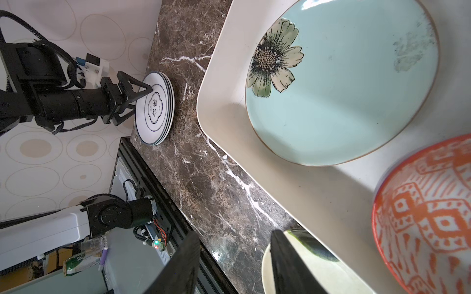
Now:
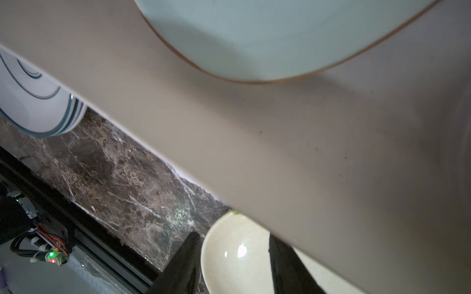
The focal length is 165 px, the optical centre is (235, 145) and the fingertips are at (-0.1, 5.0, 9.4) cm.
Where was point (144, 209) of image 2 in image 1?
[225, 223]
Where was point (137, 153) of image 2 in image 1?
[231, 187]
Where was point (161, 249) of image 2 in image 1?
[230, 256]
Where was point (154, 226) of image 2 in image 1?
[229, 237]
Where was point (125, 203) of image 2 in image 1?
[214, 217]
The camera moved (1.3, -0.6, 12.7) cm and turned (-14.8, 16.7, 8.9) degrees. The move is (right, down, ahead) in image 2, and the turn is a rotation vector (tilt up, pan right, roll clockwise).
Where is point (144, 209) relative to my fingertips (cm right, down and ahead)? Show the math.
Same point in image 1: (225, 223)
Lens distortion: small
Without the rotation = (225, 223) rotated by (14.8, -16.7, -8.9) degrees = (186, 182)
Disparity in x = 186 - 144 = 42 px
Pixels from centre = 186 - 235 = -49 px
Depth = (focal length * move right - pixels from centre * move ahead) / disparity = (165 * 1.3 - (-49) * 12.7) / 42 = (214.5 - (-622.3)) / 42 = 836.8 / 42 = 19.9 cm
Right of the camera: about -11.0 cm
Down from the camera: about 7.3 cm
Offset = (right, down, depth) - fingertips = (-11.0, 7.3, 19.9) - (-0.1, 5.0, 9.4) = (-10.9, 2.3, 10.5) cm
Is that point where the fingertips would close? no
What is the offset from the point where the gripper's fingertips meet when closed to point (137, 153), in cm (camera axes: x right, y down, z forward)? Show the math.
Same point in image 1: (231, 187)
Lens distortion: small
Without the rotation = (231, 187) rotated by (14.8, -16.7, -8.9) degrees = (185, 148)
Disparity in x = 185 - 137 = 48 px
Pixels from centre = 185 - 235 = -50 px
Depth = (focal length * move right - pixels from centre * move ahead) / disparity = (165 * 1.3 - (-50) * 12.7) / 48 = (214.5 - (-635)) / 48 = 849.5 / 48 = 17.7 cm
Right of the camera = (x - centre x) * depth / focal length = (137 - 235) * 17.7 / 165 = -10.5 cm
Down from the camera = (y - centre y) * depth / focal length = (153 - 145) * 17.7 / 165 = 0.9 cm
Offset = (right, down, depth) - fingertips = (-10.5, 0.9, 17.7) - (-0.1, 5.0, 9.4) = (-10.4, -4.1, 8.3) cm
Is that point where the fingertips would close? no
